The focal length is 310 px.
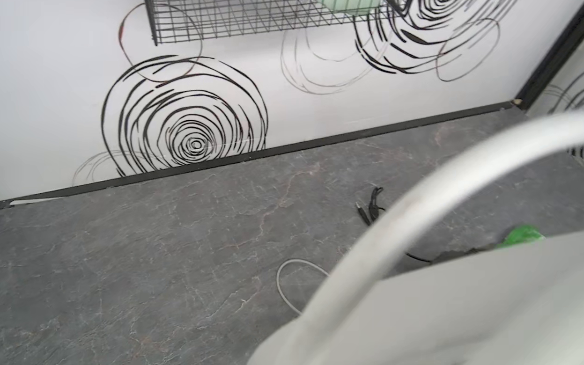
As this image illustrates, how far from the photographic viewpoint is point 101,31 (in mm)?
439

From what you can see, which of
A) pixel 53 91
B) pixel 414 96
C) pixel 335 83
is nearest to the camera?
pixel 53 91

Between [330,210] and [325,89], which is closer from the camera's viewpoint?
[330,210]

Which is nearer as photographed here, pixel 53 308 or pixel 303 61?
pixel 53 308

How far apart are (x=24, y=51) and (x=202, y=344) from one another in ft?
1.53

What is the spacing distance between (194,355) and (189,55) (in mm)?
431

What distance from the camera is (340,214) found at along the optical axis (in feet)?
1.86

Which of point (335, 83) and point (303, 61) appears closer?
point (303, 61)

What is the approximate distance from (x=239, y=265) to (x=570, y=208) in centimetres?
58.9

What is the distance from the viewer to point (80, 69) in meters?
0.46

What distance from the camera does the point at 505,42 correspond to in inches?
27.69

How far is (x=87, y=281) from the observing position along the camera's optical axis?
0.44 meters

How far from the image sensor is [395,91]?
0.70m

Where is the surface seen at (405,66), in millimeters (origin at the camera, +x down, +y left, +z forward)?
(-207, -214, 666)

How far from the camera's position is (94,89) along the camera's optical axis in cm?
48.9

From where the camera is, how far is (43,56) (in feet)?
1.42

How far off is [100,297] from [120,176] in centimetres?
25.4

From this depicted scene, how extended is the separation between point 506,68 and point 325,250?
1.844 feet

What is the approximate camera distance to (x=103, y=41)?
17.67 inches

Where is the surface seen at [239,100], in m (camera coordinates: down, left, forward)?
(-0.142, 0.103, 0.595)

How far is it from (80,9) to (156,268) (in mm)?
361

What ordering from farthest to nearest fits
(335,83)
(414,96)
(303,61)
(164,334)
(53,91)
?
(414,96) → (335,83) → (303,61) → (53,91) → (164,334)

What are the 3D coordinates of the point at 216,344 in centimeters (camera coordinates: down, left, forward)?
(21.2, 10.6, 41.0)
